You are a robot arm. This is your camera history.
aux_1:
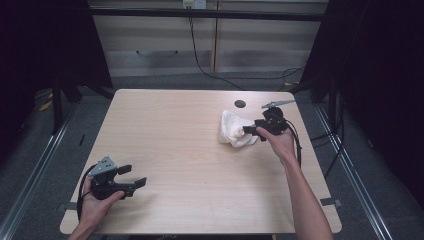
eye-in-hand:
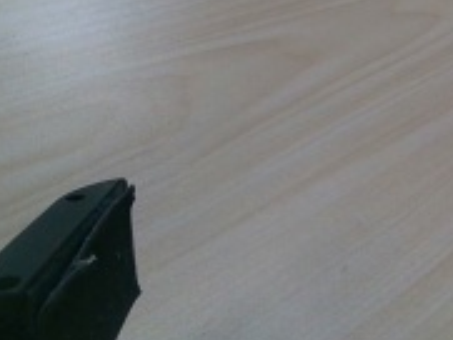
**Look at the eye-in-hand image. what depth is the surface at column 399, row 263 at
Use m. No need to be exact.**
0.16 meters

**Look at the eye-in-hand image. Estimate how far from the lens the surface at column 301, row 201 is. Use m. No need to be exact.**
0.17 meters

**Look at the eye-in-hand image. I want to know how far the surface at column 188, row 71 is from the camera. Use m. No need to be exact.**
0.21 meters

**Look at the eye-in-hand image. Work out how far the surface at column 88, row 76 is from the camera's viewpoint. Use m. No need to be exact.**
0.20 meters

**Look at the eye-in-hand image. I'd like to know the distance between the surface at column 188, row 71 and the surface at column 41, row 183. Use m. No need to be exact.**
0.07 meters

